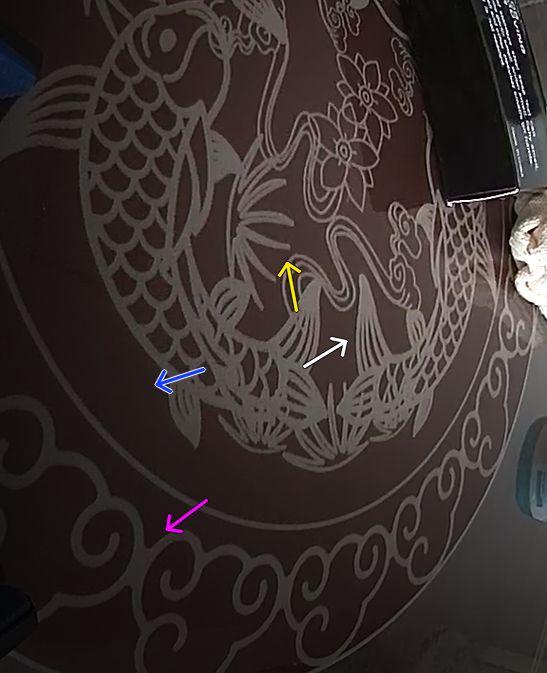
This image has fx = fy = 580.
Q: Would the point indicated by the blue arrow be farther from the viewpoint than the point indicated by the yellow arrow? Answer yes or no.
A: No
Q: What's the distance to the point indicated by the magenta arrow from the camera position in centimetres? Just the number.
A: 13.5
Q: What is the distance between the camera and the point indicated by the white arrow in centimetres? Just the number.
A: 17.9
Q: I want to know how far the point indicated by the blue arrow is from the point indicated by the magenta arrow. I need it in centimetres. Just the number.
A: 3.6
